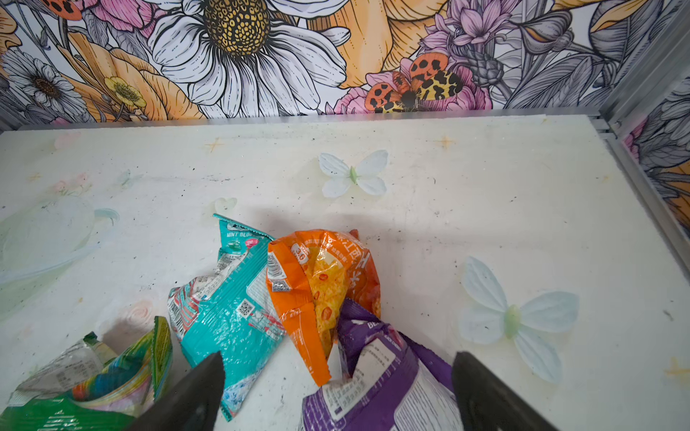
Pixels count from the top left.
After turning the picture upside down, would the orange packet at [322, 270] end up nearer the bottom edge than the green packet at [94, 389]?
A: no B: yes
B: yes
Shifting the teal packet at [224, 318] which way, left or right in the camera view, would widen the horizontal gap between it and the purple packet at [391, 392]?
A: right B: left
B: left
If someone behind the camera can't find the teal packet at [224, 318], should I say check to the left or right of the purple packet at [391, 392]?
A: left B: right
A: left
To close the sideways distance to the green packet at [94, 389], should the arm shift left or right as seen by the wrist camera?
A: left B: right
A: left
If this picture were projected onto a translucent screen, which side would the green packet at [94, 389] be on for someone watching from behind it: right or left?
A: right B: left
A: right
